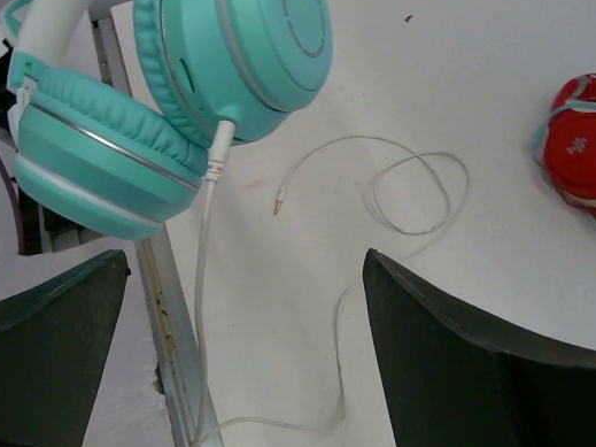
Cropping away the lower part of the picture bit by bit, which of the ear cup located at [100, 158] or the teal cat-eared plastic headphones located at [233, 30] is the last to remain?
the teal cat-eared plastic headphones
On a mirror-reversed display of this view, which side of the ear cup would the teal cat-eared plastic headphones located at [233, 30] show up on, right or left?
left
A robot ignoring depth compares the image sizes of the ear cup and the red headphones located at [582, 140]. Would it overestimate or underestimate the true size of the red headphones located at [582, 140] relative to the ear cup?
underestimate
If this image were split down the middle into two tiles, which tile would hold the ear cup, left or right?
left
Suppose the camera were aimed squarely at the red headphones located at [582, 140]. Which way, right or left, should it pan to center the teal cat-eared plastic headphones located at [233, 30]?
left
